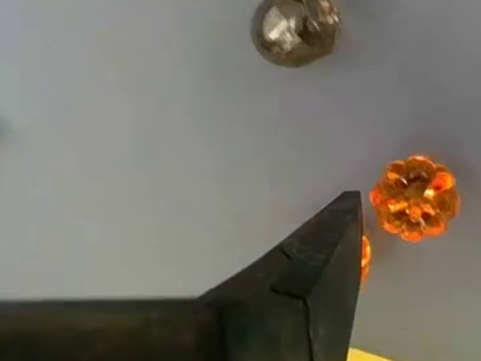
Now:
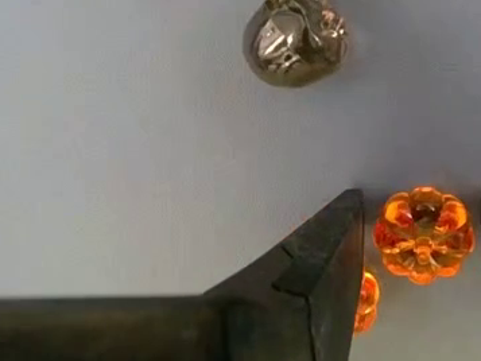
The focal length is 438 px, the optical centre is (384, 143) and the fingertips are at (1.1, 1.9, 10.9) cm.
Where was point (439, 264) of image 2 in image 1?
[428, 225]
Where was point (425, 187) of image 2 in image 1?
[418, 156]
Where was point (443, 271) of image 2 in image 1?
[431, 230]
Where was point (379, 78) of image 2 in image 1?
[366, 57]
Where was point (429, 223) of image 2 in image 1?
[421, 187]
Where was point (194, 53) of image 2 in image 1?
[208, 35]
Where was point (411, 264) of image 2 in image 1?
[403, 224]
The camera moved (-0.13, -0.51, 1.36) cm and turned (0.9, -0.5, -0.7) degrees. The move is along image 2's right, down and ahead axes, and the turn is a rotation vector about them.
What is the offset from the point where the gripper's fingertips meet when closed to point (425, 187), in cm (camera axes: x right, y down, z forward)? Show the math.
Same point in image 1: (418, 156)
Lens distortion: small
Corrected for the turn = (418, 156) rotated by (-0.9, 0.5, 0.7) degrees = (422, 163)
Disparity in y = 163 − 187 = -24 px
Pixels from centre = 163 − 143 = 20 px
Depth = (focal length × move down − pixels from centre × move ahead) / disparity = (438 × (-0.51) − 20 × 1.36) / (-24) = (-223.38 − 27.2) / (-24) = -250.58 / (-24) = 10.4 cm
Right of the camera = (x − centre x) × depth / focal length = (425 − 384) × 10.4 / 438 = 1.0 cm
Down from the camera = (y − centre y) × depth / focal length = (187 − 143) × 10.4 / 438 = 1.0 cm
From the fingertips = (right, down, depth) − fingertips = (1.0, 1.0, 10.4) − (1.1, 1.9, 10.9) = (-0.1, -0.9, -0.5) cm
Between the fingers? yes
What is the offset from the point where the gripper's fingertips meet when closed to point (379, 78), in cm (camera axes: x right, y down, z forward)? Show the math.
Same point in image 1: (366, 57)
Lens distortion: small
Corrected for the turn = (366, 57) rotated by (-0.9, 0.5, 0.7) degrees = (371, 64)
Disparity in y = 64 − 78 = -14 px
Pixels from centre = 64 − 143 = -79 px
Depth = (focal length × move down − pixels from centre × move ahead) / disparity = (438 × (-0.51) − (-79) × 1.36) / (-14) = (-223.38 − (-107.44)) / (-14) = -115.94 / (-14) = 8.3 cm
Right of the camera = (x − centre x) × depth / focal length = (379 − 384) × 8.3 / 438 = -0.1 cm
Down from the camera = (y − centre y) × depth / focal length = (78 − 143) × 8.3 / 438 = -1.2 cm
From the fingertips = (right, down, depth) − fingertips = (-0.1, -1.2, 8.3) − (1.1, 1.9, 10.9) = (-1.2, -3.1, -2.6) cm
Between the fingers? no
